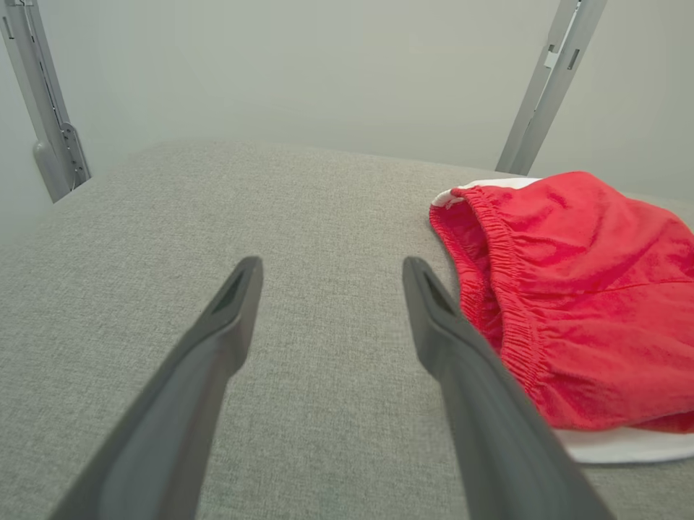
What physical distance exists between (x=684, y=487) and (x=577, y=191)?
0.775 feet

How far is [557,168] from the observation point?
30.68 inches

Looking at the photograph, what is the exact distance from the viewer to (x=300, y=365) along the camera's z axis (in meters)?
0.201

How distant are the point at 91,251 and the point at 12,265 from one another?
57 mm

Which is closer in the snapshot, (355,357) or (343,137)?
(355,357)

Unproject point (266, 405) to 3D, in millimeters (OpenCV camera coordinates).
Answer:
(-42, 76, 183)

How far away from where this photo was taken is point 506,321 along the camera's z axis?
0.669 ft

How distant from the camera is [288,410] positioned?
18.3 centimetres

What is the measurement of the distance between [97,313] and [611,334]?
0.975ft

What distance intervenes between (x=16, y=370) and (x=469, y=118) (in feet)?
2.545

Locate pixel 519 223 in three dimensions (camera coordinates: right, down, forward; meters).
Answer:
(0.132, -0.028, 0.279)

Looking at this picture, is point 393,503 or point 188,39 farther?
point 188,39

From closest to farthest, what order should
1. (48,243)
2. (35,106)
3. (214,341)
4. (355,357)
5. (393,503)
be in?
(214,341), (393,503), (355,357), (48,243), (35,106)

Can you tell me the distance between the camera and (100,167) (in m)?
0.805

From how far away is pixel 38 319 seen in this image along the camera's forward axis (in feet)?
0.654

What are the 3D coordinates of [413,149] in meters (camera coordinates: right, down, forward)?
(0.142, -0.240, 0.761)

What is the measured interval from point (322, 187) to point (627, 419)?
286 mm

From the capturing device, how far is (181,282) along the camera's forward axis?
23.6 cm

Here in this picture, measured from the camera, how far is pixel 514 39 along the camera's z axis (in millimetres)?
632

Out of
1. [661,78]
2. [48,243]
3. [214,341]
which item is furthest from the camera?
[661,78]

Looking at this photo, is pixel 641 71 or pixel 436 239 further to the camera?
pixel 641 71

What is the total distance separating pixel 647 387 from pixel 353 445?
0.454ft

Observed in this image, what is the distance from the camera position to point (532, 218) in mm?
290
